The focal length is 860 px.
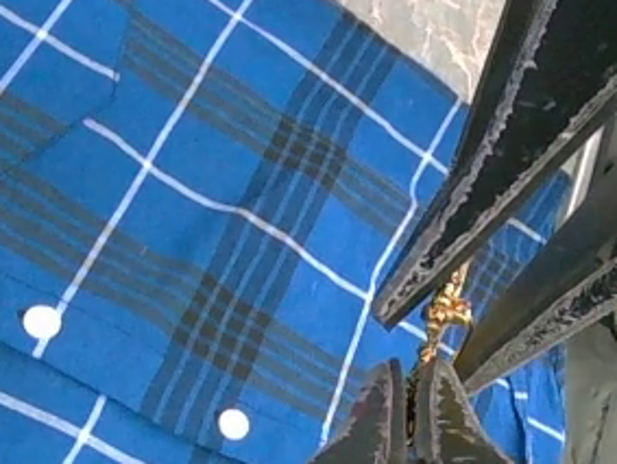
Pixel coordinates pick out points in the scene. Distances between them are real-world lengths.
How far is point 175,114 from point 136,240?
0.069 metres

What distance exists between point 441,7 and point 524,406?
0.258 metres

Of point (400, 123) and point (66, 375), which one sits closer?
point (66, 375)

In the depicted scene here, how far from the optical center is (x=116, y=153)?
38.0cm

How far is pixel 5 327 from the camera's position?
1.063ft

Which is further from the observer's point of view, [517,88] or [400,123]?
[400,123]

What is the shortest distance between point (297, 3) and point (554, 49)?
37.0 centimetres

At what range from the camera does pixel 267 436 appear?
14.24 inches

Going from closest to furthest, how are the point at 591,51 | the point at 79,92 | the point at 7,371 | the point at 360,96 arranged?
1. the point at 591,51
2. the point at 7,371
3. the point at 79,92
4. the point at 360,96

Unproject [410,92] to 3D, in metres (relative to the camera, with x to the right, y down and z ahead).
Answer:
(0.058, -0.077, 0.477)

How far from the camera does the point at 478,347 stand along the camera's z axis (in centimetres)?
14.7

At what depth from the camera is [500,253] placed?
18.62 inches

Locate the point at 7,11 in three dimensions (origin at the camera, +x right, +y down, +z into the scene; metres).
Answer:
(-0.124, -0.092, 0.380)

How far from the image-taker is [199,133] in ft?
1.336

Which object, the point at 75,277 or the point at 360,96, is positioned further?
the point at 360,96

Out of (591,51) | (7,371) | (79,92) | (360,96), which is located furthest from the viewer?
(360,96)

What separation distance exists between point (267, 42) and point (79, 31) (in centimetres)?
9.6

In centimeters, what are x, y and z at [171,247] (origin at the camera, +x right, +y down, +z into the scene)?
(-5.7, 0.7, 37.5)

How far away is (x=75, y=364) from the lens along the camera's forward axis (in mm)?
330

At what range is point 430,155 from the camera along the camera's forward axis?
477 mm

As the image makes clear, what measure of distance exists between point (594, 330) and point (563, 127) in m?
0.413

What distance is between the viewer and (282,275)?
0.395m

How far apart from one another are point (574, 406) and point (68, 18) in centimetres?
32.6
